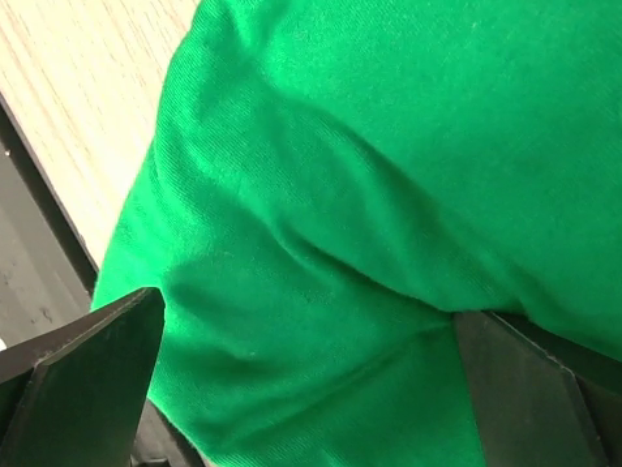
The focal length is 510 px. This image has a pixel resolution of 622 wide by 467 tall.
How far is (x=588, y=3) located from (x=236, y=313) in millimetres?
113

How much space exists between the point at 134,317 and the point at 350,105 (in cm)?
7.6

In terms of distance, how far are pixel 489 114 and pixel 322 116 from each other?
0.041 meters

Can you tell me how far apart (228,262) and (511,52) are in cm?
8.8

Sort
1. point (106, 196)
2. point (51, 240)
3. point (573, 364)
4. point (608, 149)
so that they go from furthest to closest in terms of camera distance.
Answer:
point (51, 240), point (106, 196), point (608, 149), point (573, 364)

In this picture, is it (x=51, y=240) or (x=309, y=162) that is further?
(x=51, y=240)

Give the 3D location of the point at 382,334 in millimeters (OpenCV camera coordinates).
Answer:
(19, 27, 137)

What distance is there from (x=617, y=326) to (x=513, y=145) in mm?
53

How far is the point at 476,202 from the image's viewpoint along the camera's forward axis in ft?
0.408

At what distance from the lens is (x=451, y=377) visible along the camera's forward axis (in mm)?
141

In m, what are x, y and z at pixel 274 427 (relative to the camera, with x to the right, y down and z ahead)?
(-0.010, 0.055, 0.145)

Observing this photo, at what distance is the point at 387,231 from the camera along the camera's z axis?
0.430 feet

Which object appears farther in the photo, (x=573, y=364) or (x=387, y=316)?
(x=387, y=316)

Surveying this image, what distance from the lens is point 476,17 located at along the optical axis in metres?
0.113

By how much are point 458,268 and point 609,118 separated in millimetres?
49

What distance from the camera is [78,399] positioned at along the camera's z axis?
0.099 m

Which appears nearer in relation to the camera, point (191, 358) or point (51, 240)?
point (191, 358)

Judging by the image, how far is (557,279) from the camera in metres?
0.125

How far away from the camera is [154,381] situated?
0.151 m

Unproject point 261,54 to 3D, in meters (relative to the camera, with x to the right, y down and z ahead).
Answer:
(-0.013, -0.048, 0.136)

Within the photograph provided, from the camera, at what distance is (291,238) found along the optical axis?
0.138 m

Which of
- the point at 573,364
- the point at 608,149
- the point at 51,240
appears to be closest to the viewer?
the point at 573,364

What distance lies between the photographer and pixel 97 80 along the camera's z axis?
24.7 centimetres
